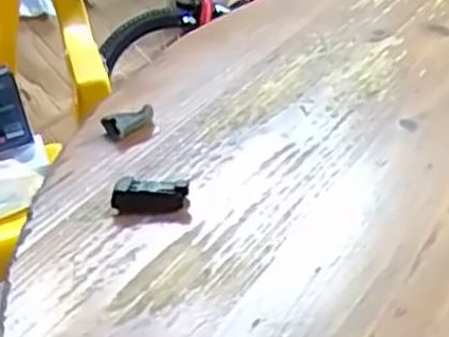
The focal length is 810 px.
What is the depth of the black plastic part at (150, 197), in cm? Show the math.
Endpoints: (111, 195), (187, 195)
Real size ~ 4.7 cm
Size in pixels = 187 - 111 = 76 px
Depth = focal length * real size / size in pixels = 810 * 4.7 / 76 = 50.1 cm
